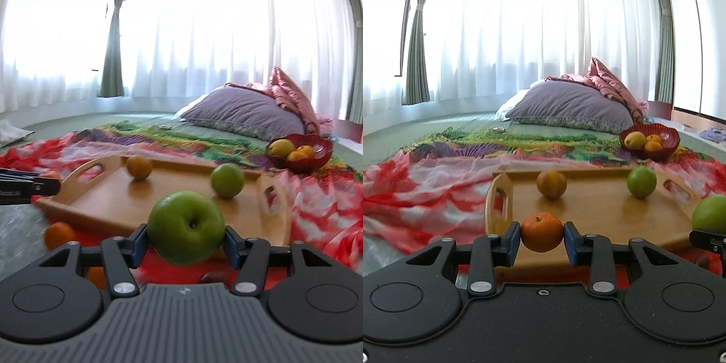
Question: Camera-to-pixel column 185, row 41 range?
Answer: Roughly 146.6 cm

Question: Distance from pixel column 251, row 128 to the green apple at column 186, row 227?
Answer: Roughly 90.0 cm

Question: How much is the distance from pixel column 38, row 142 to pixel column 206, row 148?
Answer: Roughly 56.0 cm

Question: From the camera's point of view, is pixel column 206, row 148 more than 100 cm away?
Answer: Nope

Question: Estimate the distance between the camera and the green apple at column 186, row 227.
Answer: Roughly 11.3 cm

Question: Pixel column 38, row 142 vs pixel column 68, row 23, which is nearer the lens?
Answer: Pixel column 38, row 142

